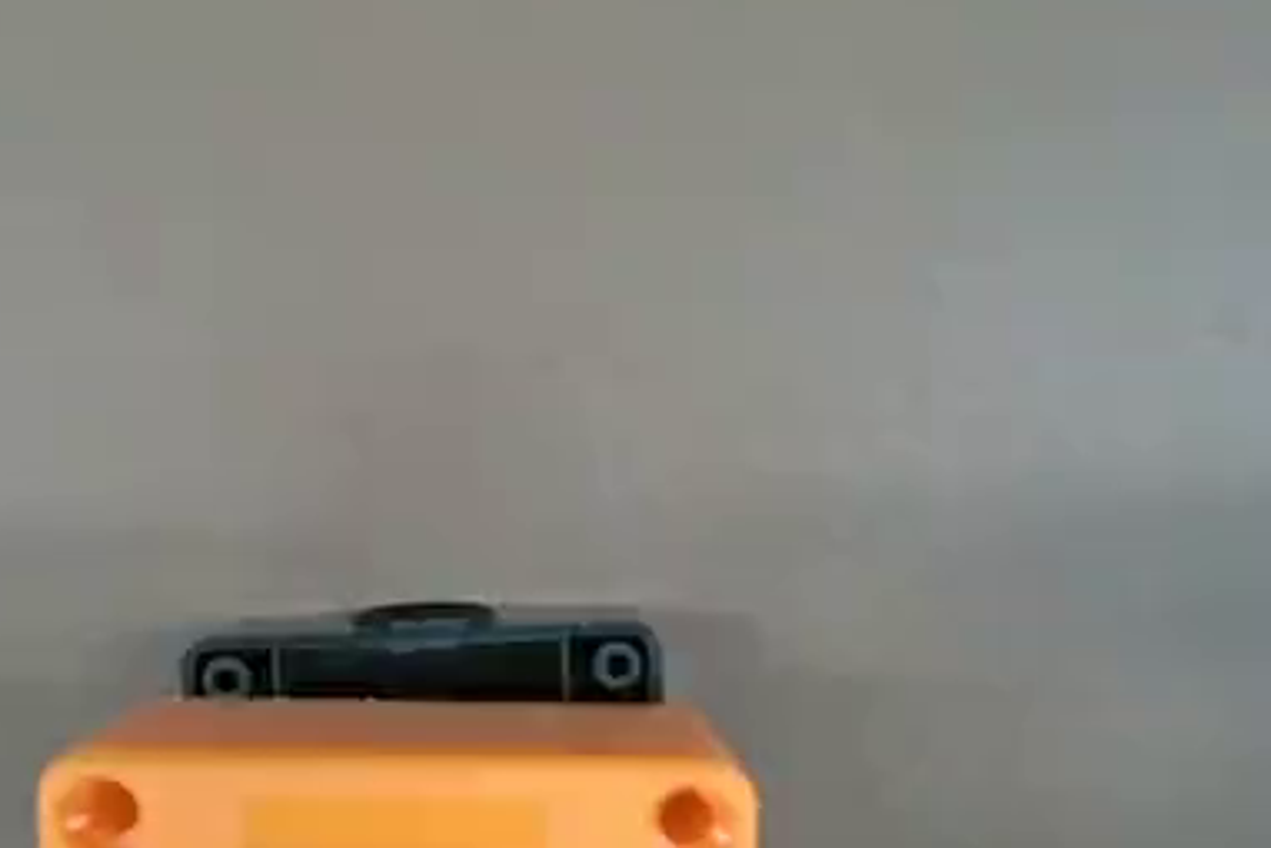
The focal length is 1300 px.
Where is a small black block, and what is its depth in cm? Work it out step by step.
Location: (420, 663)
Endpoints: (191, 649), (660, 655)
Span in the image = √((660 − 191)² + (655 − 649)²) = 469 px
Real span ≈ 6.8 cm
Distance from the camera = focal length × real span ÷ span in the image = 1300 × 6.8 ÷ 469 = 18.8 cm
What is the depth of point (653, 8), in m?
0.209
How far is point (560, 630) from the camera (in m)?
0.187
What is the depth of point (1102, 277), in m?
0.213
